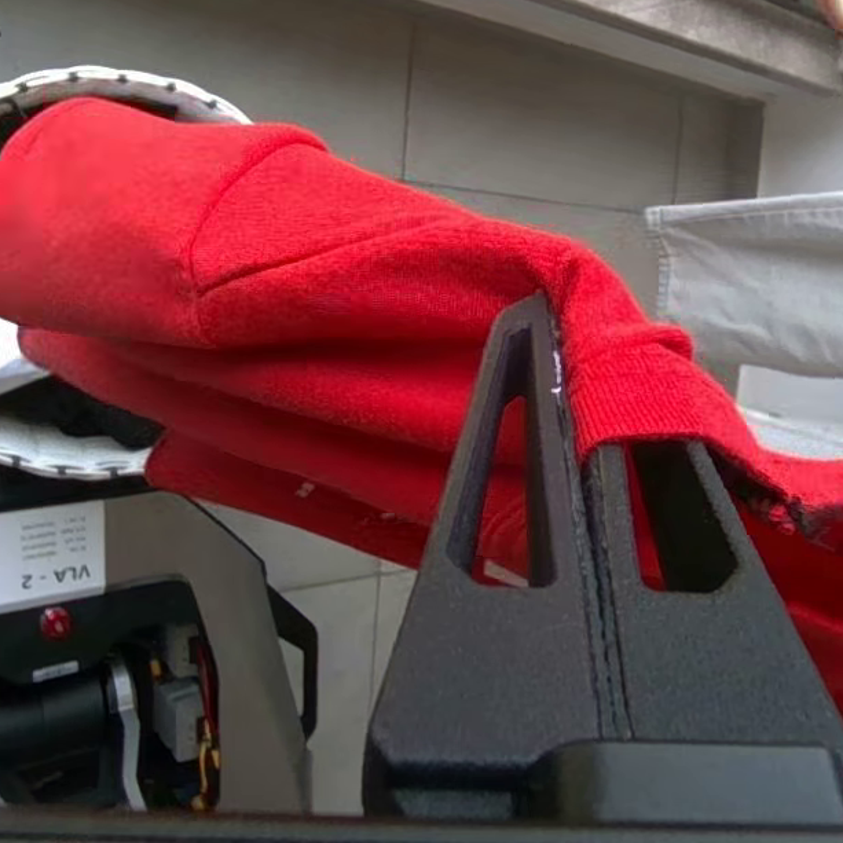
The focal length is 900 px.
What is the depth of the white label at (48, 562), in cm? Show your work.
Physical span ≈ 9.5 cm
Edge pixels: (42, 509), (53, 601)
Span in the image = √((53 - 42)² + (601 - 509)²) = 93 px
Depth = focal length · physical span / span in the image = 900 · 9.5 / 93 = 91.9 cm
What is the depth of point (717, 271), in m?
1.012
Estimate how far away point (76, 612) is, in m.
0.915
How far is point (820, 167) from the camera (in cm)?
161.1
